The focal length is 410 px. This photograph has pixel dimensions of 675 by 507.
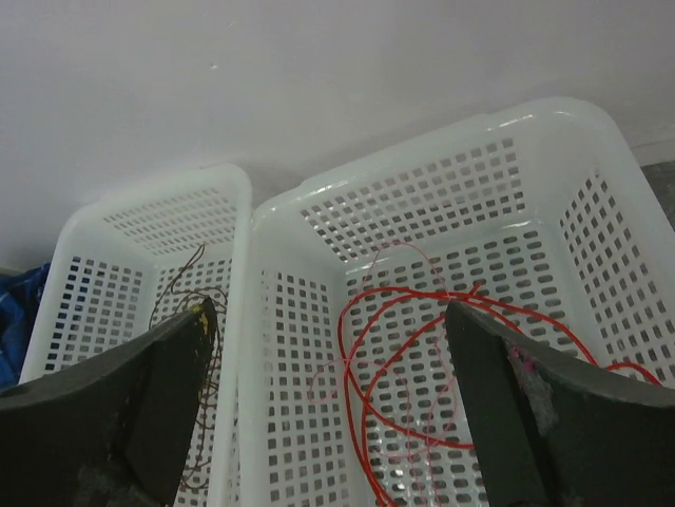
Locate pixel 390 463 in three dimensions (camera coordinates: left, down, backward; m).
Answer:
(-0.043, 0.162, -0.319)

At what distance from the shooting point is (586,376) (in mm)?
81

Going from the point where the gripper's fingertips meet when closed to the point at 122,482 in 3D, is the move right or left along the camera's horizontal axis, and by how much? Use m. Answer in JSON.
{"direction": "left", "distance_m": 0.042}

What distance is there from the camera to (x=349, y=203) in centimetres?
32.3

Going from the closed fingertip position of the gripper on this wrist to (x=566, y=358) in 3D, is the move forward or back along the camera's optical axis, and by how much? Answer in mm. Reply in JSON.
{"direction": "back", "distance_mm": 57}

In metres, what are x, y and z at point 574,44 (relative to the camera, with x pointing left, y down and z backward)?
(-0.140, -0.123, -0.239)

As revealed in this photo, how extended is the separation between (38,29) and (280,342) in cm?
25.1

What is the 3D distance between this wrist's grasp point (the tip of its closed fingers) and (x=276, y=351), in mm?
174

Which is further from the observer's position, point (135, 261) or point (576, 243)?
point (135, 261)

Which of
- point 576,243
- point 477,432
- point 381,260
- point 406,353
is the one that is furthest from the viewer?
point 381,260

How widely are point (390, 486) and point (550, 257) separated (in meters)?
0.214

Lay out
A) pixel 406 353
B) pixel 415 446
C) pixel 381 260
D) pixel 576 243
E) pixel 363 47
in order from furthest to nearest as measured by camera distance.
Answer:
pixel 381 260
pixel 406 353
pixel 415 446
pixel 576 243
pixel 363 47

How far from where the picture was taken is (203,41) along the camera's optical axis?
0.242m

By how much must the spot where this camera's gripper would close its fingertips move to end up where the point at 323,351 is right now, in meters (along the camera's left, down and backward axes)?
(0.008, 0.061, -0.199)

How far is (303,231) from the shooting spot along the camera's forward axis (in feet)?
1.135

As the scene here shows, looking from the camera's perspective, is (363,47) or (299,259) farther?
(299,259)

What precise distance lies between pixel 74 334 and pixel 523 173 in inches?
18.04

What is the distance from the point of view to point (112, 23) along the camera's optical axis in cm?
23.2

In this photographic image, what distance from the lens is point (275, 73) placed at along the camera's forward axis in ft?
0.870

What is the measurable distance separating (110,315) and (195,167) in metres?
0.218

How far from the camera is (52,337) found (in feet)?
1.370

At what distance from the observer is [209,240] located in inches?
17.85

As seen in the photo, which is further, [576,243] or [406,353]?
[406,353]

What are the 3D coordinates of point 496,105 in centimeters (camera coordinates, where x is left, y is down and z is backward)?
(-11.3, -10.5, -28.7)

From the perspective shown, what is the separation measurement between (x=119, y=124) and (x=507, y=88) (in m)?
0.285

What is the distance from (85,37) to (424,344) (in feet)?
1.029

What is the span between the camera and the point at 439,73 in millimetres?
263
